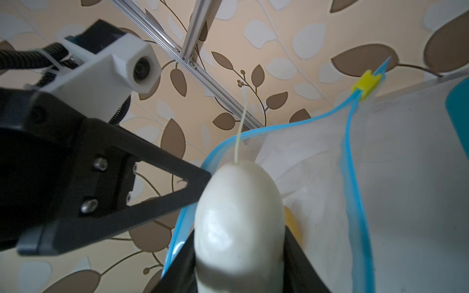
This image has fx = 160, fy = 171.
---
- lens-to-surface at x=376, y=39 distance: 310 mm
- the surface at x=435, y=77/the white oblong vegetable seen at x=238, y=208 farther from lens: the surface at x=435, y=77
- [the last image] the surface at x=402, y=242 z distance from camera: 209 mm
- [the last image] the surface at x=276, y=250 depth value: 73 mm
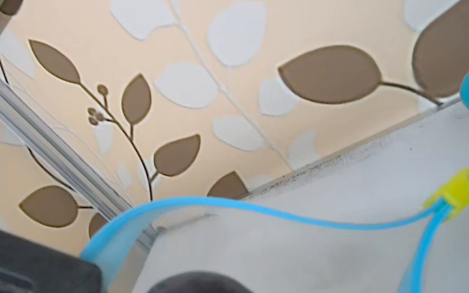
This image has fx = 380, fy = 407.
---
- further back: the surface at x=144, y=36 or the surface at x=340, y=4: the surface at x=144, y=36
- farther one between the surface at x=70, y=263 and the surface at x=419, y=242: the surface at x=419, y=242
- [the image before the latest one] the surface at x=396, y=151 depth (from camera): 275 mm
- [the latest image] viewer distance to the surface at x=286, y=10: 448 mm
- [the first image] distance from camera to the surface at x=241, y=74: 546 mm
